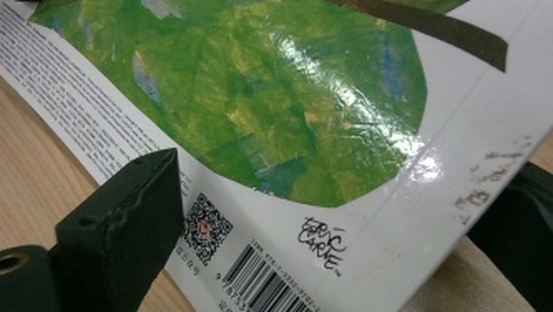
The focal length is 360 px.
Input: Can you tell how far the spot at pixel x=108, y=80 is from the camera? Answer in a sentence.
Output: The estimated depth of the spot at pixel x=108, y=80 from the camera is 0.110 m.
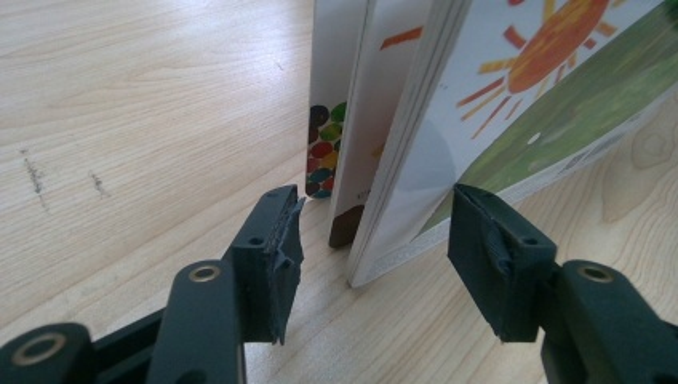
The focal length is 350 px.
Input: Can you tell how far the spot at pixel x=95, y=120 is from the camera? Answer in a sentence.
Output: The estimated depth of the spot at pixel x=95, y=120 from the camera is 0.179 m.
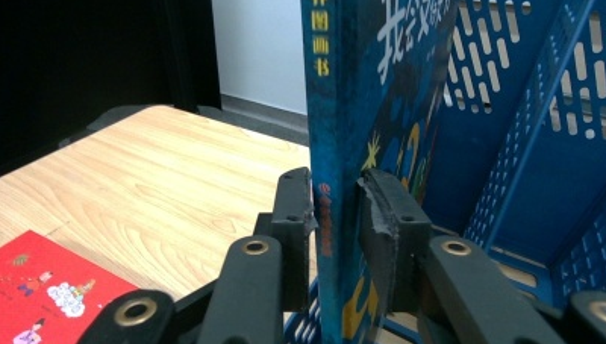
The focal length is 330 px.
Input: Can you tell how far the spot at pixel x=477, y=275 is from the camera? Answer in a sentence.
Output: The estimated depth of the spot at pixel x=477, y=275 from the camera is 0.061 m.
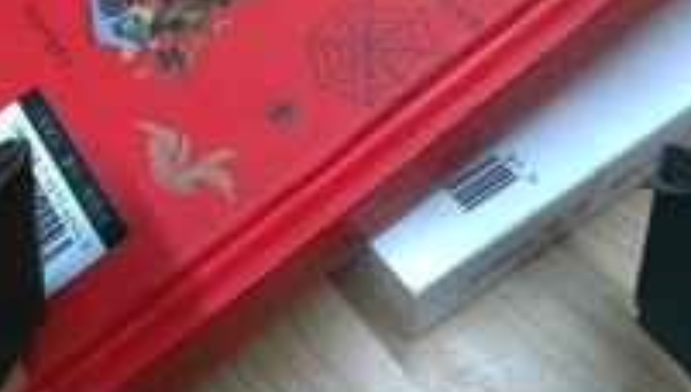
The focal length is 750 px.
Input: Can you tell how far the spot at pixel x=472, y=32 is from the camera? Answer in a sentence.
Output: The estimated depth of the spot at pixel x=472, y=32 from the camera is 0.104 m.
